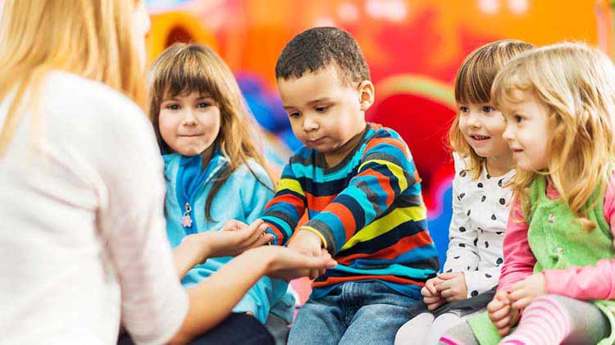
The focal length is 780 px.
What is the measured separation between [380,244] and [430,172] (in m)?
0.62

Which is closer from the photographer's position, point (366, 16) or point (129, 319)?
point (129, 319)

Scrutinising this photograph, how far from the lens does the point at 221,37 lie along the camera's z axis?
8.02 feet

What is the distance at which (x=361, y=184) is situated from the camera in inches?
61.5

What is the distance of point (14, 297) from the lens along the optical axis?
0.93m

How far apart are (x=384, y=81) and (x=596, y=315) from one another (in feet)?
3.87

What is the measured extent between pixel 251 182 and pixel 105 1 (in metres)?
0.84

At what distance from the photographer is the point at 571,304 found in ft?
3.98

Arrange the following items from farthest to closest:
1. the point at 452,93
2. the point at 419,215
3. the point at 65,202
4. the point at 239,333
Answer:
the point at 452,93 > the point at 419,215 > the point at 239,333 > the point at 65,202

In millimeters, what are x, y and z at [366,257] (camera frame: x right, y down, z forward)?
(127, 183, 1682)

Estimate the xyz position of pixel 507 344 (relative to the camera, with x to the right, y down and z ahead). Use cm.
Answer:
(29, 25, 115)

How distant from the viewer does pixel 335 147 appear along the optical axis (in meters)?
1.69

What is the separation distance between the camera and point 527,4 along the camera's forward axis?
6.97 feet

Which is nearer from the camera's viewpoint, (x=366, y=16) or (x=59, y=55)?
(x=59, y=55)

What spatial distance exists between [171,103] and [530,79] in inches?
33.7

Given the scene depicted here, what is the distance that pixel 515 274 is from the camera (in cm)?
140

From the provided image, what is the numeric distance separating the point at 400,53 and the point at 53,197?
1.49 meters

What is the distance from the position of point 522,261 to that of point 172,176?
837 mm

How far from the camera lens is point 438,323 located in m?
1.47

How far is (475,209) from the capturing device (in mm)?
1632

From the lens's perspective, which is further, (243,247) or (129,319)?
(243,247)

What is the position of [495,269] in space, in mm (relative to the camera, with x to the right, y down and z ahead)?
(378, 195, 1578)

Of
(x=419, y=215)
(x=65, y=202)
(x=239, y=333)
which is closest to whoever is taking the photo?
(x=65, y=202)
